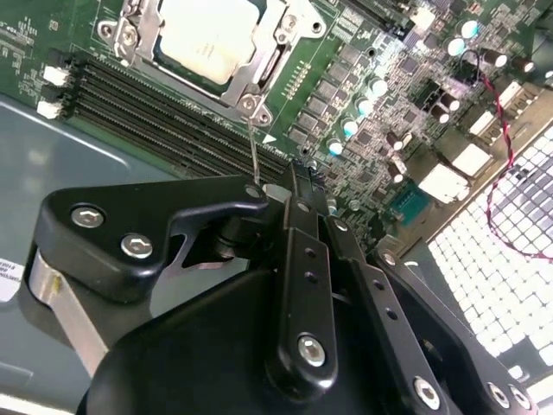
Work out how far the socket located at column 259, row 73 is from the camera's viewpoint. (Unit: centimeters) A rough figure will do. 18
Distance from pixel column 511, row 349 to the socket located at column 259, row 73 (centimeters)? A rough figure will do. 17
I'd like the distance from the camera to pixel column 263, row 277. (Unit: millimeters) 85
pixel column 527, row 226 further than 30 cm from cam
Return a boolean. false
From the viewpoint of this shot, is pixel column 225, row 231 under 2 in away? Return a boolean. false
